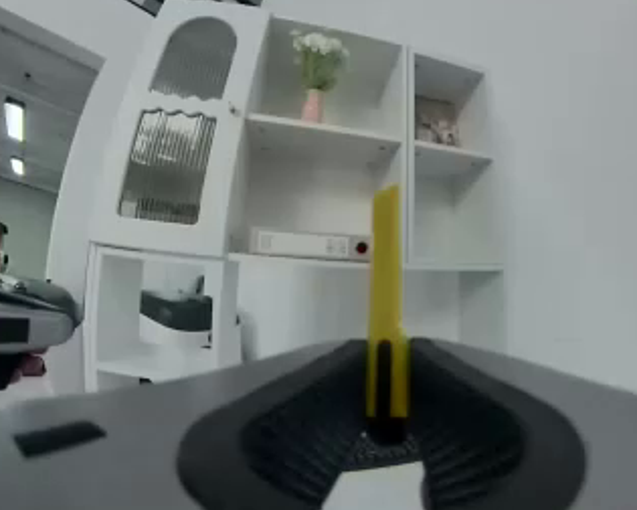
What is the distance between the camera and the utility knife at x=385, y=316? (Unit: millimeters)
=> 113
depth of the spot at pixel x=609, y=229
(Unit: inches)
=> 26.7
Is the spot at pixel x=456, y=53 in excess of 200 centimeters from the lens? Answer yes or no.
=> No.
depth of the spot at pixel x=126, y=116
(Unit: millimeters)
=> 616
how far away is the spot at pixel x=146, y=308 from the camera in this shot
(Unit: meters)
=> 1.375
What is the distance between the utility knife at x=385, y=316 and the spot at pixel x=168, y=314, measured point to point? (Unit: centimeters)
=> 144.0
